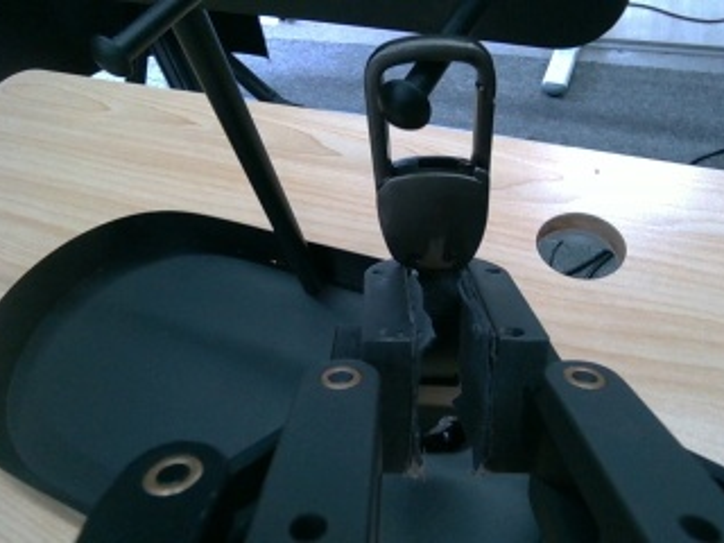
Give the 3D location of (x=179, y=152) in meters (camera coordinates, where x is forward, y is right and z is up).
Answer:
(0.387, -0.140, 0.092)

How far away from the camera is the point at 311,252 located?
0.859ft

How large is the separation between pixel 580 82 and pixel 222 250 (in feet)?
4.994

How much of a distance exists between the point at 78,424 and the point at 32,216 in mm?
184

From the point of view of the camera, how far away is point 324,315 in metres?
0.273

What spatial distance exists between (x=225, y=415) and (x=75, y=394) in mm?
87

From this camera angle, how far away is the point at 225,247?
0.307 meters

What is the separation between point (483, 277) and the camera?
10.3 centimetres

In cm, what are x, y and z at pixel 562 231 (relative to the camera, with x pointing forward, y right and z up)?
(29.7, 12.4, 2.5)

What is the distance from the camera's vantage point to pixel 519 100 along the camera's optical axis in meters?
1.486

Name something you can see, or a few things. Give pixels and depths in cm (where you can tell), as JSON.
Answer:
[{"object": "dark metal snap hook", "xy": [431, 170]}, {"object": "tray", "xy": [139, 383], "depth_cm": 26.7}]

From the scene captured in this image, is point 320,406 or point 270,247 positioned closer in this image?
point 320,406

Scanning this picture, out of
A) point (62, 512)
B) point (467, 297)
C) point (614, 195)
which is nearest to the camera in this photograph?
point (467, 297)

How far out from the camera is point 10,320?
0.916ft

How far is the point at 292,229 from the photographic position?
0.239m

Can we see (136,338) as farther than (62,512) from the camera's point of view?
Yes

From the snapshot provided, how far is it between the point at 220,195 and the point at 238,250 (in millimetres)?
65

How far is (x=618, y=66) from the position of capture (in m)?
1.510
